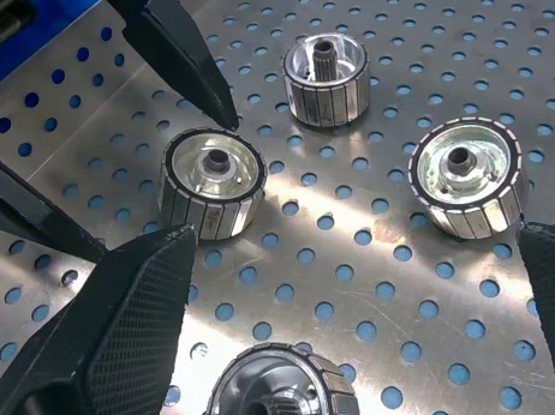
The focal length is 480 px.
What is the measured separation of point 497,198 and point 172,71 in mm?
129

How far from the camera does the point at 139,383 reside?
74 millimetres

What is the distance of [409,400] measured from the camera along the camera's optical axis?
0.507 feet

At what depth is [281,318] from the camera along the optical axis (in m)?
0.176

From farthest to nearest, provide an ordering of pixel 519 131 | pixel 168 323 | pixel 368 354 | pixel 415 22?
1. pixel 415 22
2. pixel 519 131
3. pixel 368 354
4. pixel 168 323

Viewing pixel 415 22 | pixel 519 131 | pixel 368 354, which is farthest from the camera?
pixel 415 22

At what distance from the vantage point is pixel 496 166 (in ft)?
0.545

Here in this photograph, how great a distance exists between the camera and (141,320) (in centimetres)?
7.5

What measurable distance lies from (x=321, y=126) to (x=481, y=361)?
0.386 ft

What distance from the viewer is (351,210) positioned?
0.640 feet

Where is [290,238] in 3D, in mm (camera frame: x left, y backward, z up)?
(-5, -192, -12)

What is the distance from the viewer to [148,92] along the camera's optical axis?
250 millimetres

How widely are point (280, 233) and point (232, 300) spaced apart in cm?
3.3

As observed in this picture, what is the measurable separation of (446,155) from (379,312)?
2.45 inches

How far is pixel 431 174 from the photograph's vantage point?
0.582 feet

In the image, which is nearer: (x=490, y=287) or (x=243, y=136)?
(x=490, y=287)

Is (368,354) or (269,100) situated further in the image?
(269,100)

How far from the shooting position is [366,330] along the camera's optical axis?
0.556 feet

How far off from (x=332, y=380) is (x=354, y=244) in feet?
0.215

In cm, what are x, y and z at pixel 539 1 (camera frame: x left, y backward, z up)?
(-14.4, -24.6, 11.3)

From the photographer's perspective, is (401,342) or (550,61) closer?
(401,342)

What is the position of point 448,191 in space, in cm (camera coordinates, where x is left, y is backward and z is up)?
(-6.3, -17.1, 0.6)

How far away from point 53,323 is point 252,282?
12.0 centimetres
